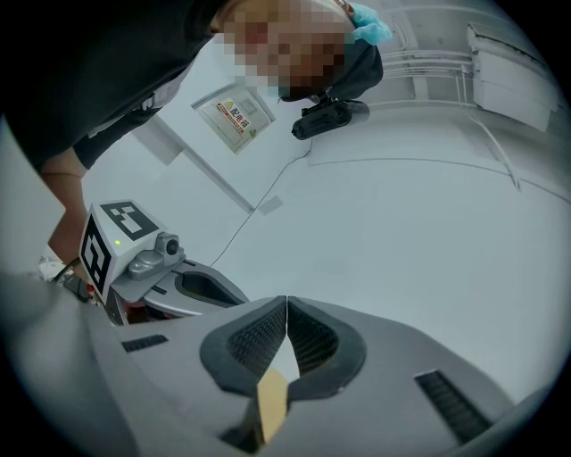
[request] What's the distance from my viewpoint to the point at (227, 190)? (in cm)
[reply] 92.8cm
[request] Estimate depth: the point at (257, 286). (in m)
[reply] 0.784m
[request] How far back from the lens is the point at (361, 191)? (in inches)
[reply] 30.1in
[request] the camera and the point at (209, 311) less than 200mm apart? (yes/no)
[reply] yes
